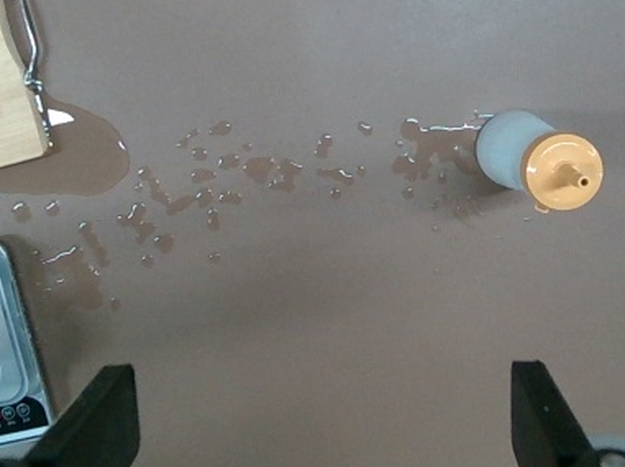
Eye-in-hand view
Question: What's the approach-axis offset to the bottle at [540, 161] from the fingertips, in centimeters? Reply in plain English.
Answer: The fingertips would draw even with the bottle at [540, 161] after a forward move of 27.1 centimeters.

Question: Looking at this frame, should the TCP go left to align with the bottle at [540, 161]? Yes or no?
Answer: No

